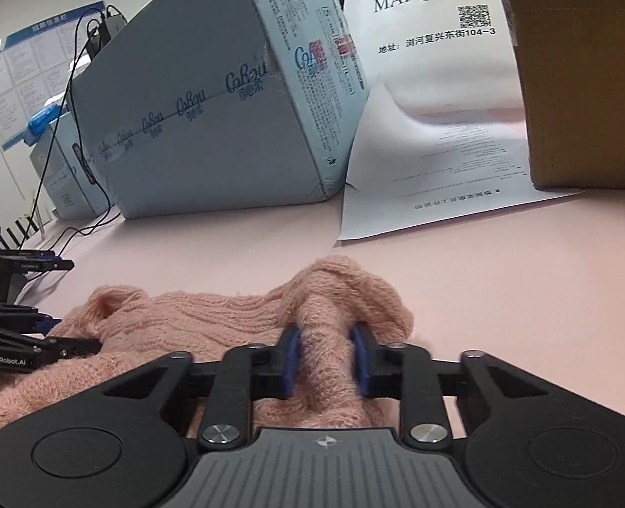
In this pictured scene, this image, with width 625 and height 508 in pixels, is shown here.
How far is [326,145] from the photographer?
1.087 feet

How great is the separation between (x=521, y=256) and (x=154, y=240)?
0.424 m

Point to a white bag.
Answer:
[435,43]

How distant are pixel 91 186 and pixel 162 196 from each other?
415mm

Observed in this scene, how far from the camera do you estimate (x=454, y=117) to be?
15.76 inches

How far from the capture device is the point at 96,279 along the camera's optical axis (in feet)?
1.361

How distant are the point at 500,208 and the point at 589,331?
130mm

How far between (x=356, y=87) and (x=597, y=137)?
0.823ft

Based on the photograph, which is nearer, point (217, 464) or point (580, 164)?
point (217, 464)

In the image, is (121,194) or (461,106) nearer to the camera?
(461,106)

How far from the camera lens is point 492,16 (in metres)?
0.337

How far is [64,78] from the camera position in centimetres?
185.8

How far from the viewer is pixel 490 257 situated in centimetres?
20.9

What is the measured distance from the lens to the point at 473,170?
296mm

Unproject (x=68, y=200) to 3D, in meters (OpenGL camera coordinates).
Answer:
(-0.712, 0.151, -0.837)

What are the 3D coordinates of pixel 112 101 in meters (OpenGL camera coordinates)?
(-0.296, 0.221, -0.422)

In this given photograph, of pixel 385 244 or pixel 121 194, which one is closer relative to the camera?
pixel 385 244

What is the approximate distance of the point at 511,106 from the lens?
0.354 meters
